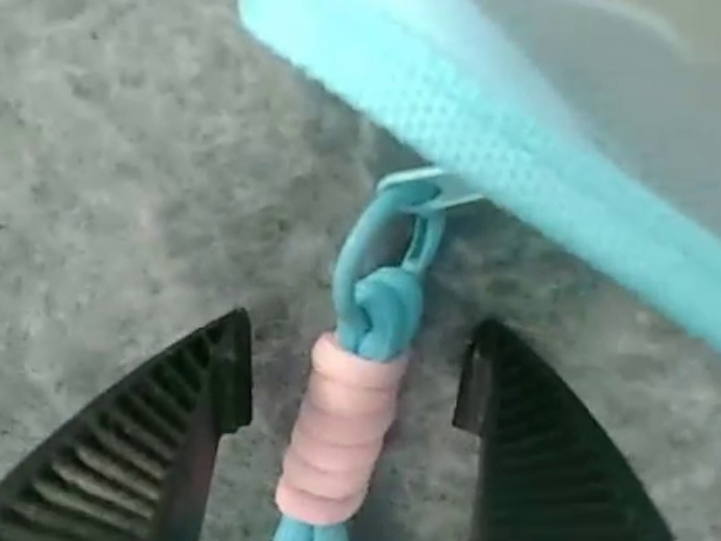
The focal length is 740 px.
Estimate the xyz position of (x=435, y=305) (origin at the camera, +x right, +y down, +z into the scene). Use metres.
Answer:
(0.012, 0.006, 0.125)

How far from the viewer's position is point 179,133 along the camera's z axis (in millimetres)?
120

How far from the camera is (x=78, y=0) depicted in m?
0.11

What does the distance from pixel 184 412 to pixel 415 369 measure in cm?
4.3

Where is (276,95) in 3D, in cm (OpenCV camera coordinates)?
(-1.3, -2.8, 11.6)

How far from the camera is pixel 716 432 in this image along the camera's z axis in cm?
12.6

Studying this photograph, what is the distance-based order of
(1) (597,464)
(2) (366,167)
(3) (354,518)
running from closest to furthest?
(1) (597,464) → (2) (366,167) → (3) (354,518)

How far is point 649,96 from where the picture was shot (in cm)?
10.9

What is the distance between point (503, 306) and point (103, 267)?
0.227ft

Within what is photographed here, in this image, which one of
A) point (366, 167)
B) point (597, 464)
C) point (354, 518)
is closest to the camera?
point (597, 464)

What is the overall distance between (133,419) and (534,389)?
0.187ft

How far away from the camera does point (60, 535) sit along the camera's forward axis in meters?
0.08

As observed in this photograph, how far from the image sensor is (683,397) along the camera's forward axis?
0.12 m

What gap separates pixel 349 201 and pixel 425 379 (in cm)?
3.4

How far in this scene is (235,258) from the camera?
12.6 cm

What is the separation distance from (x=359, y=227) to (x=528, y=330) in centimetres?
3.2

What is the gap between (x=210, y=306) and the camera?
0.13 m

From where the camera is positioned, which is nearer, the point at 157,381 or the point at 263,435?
the point at 157,381

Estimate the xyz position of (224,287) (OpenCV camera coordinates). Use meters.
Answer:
(-0.024, 0.003, 0.129)

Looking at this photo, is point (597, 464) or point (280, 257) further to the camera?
point (280, 257)

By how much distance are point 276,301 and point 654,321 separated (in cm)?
6.1

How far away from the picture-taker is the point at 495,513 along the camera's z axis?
0.09 meters
